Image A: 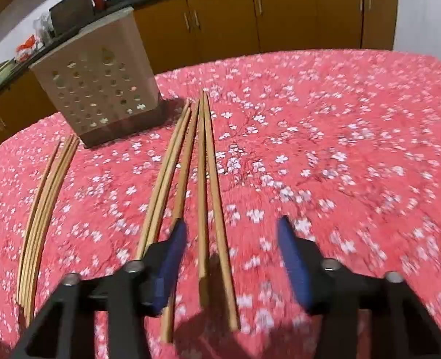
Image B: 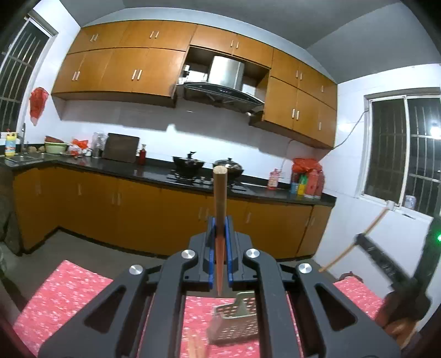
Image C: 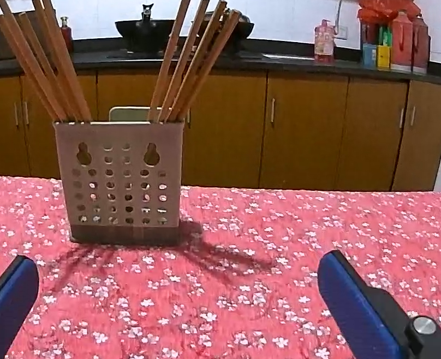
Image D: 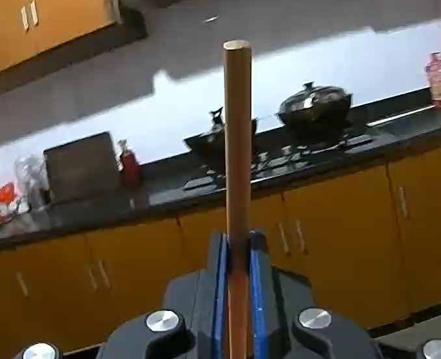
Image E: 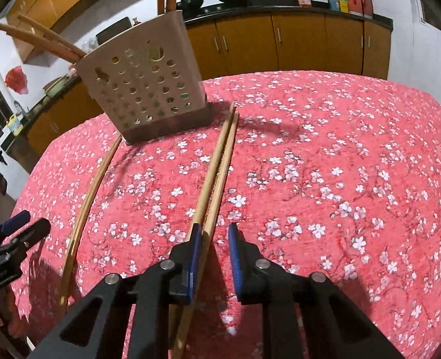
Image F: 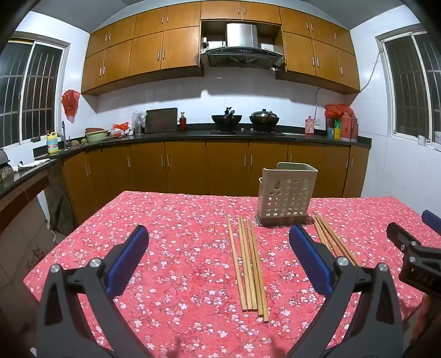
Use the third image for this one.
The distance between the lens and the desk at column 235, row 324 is 10.8 inches.
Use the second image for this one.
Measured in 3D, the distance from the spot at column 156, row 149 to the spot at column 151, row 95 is 24.6 inches.
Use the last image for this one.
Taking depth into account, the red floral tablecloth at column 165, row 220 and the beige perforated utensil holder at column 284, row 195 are 11.7 inches apart.
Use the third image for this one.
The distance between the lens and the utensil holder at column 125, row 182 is 13.4 inches.
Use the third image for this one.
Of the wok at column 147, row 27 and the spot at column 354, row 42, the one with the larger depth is the spot at column 354, row 42.
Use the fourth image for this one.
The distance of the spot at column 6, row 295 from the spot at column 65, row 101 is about 41.4 inches.
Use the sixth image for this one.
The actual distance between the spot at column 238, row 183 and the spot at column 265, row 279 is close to 53.7 inches.
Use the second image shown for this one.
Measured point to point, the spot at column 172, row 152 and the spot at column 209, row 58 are 45.3 inches apart.
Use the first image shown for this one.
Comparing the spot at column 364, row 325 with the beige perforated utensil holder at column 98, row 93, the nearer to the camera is the spot at column 364, row 325.
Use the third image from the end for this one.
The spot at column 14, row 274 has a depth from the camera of 62.1 inches.
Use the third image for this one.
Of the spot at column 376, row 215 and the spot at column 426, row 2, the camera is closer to the spot at column 376, row 215.
